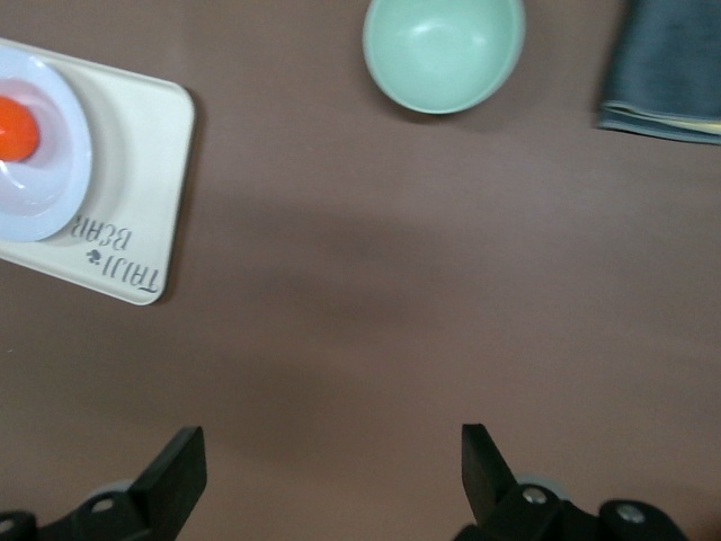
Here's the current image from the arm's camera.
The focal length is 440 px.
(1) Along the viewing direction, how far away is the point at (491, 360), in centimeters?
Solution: The point at (491, 360) sits about 46.7 cm away.
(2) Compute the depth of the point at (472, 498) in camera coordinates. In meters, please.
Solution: Around 0.134 m.
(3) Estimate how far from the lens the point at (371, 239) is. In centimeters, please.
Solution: Roughly 47.4 cm from the viewpoint.
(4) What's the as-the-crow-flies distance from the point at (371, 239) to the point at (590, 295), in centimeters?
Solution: 23.1 cm
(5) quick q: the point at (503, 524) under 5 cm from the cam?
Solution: no
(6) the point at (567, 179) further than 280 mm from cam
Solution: yes
